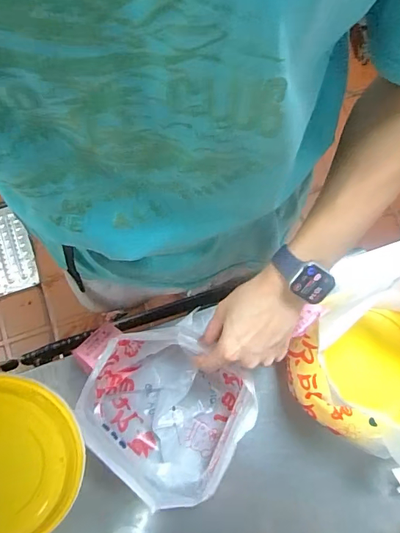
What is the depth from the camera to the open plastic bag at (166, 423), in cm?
52.0
